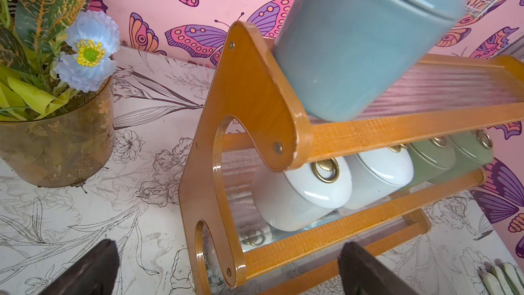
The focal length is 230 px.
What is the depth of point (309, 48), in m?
0.124
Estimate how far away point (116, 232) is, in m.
0.334
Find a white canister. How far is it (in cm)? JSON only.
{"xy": [294, 196], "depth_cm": 19.7}
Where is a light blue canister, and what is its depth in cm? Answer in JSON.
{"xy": [380, 0], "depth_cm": 9.7}
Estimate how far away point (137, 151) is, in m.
0.413
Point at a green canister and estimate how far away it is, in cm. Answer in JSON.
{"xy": [471, 143], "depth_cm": 30.9}
